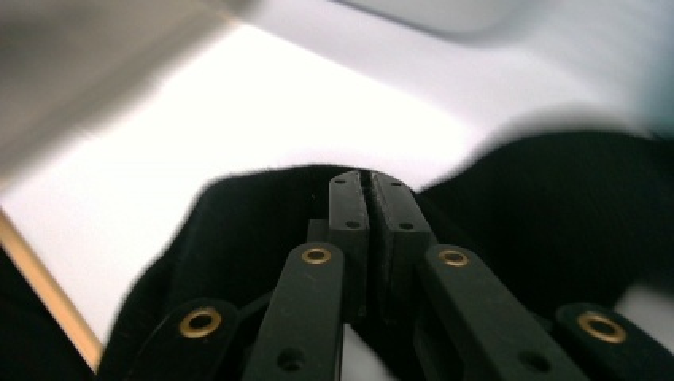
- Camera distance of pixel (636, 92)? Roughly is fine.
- 6 inches from the camera.
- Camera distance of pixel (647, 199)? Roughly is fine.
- 4 inches from the camera.
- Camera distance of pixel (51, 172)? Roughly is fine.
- 6 inches from the camera.
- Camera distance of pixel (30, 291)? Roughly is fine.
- 5 inches from the camera.
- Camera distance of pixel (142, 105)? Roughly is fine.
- 7 inches from the camera.
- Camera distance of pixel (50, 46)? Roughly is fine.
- 9 inches from the camera.
